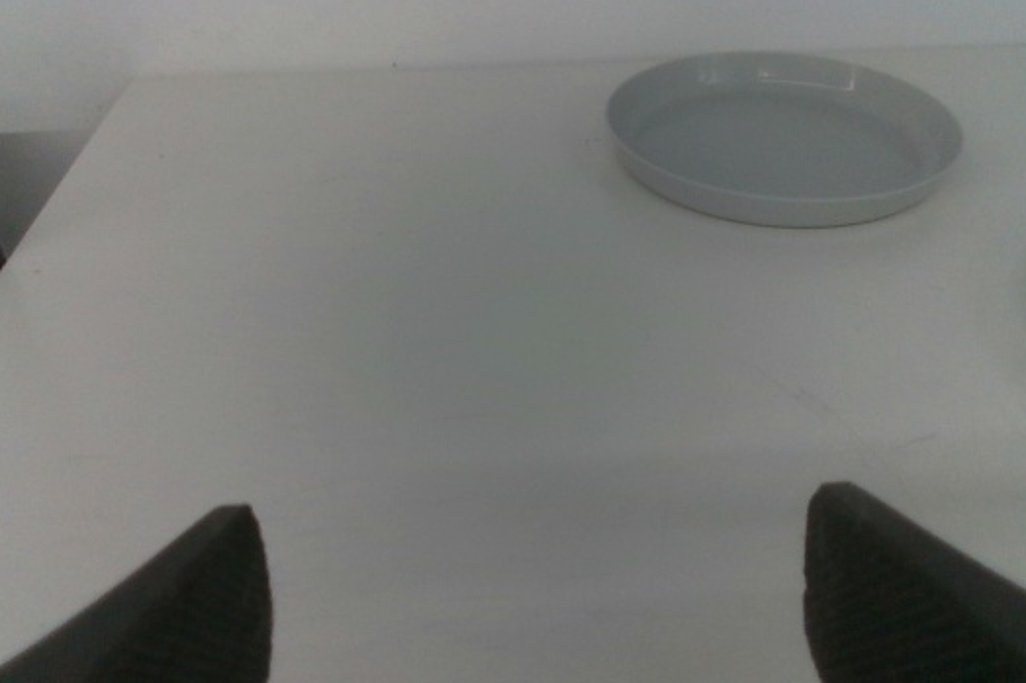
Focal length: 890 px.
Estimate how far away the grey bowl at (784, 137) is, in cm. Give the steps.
True size ≈ 17.9 cm
Edge pixels: (608, 126), (960, 153)
Size in the image = √((960 − 608)² + (153 − 126)²) = 353 px
Distance from the camera = focal length × true size / size in the image = 890 × 17.9 / 353 = 45.1 cm
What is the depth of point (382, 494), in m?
0.295
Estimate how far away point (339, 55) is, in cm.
58.8
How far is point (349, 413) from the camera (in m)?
0.326
